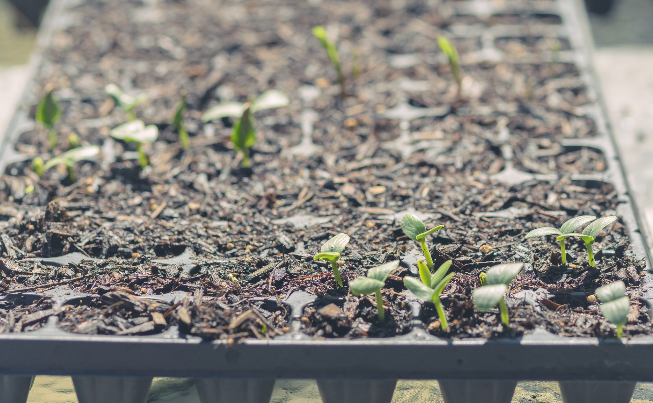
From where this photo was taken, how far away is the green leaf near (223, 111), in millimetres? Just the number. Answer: 364
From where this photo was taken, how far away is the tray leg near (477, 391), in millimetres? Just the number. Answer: 277
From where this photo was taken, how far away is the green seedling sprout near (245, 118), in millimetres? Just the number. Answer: 351
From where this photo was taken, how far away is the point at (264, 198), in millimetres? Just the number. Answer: 338
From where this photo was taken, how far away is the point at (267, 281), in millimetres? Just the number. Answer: 296
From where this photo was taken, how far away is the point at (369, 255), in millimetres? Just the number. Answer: 304
